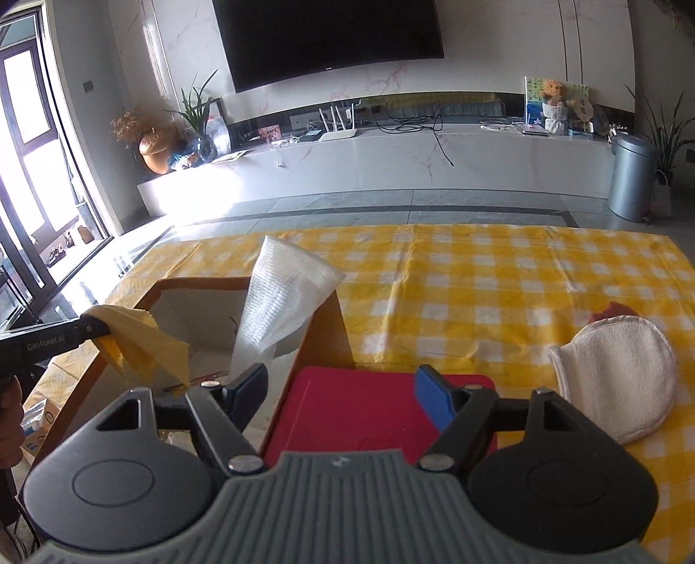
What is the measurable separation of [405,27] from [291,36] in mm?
580

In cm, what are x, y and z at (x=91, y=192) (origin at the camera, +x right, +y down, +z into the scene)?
(-193.1, -75.9, 186.2)

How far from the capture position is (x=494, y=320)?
327 millimetres

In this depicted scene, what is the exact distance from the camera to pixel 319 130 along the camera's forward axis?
1.62 m

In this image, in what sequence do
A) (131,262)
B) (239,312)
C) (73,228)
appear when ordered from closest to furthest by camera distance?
(239,312)
(131,262)
(73,228)

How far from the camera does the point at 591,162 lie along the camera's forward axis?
3.831 ft

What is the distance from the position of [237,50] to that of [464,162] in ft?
4.49

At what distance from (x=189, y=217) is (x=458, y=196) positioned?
5.371 ft

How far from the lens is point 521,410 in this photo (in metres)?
0.07

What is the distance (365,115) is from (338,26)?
1.751 feet

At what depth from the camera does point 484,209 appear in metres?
1.31

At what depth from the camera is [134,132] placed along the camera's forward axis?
1747mm

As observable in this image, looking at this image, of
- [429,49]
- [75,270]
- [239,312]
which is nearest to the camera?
[239,312]

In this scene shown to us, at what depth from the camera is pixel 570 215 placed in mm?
1174

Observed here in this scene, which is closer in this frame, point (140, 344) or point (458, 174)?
point (140, 344)

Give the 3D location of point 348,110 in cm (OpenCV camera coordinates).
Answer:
(2.4, -97.8, 156.7)

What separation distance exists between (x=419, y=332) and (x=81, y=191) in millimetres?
2809

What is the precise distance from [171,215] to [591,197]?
8.674ft

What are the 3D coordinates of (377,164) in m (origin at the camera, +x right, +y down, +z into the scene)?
(0.169, -0.633, 1.529)

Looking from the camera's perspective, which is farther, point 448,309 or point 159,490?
point 448,309

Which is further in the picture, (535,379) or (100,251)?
(100,251)

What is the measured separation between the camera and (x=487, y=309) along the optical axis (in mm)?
341

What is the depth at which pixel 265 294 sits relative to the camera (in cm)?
24.5
